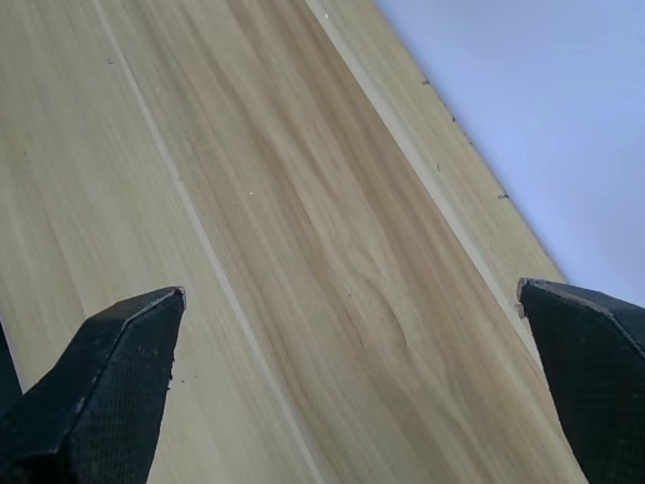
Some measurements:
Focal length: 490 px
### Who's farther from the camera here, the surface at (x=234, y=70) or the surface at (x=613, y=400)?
The farther one is the surface at (x=234, y=70).

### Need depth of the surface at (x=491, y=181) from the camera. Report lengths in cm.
Somewhere near 32.4 centimetres.

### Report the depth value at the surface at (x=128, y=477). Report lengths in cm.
The camera is 6.9 centimetres from the surface at (x=128, y=477).

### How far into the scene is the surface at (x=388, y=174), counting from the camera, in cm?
Depth: 30.2 centimetres.

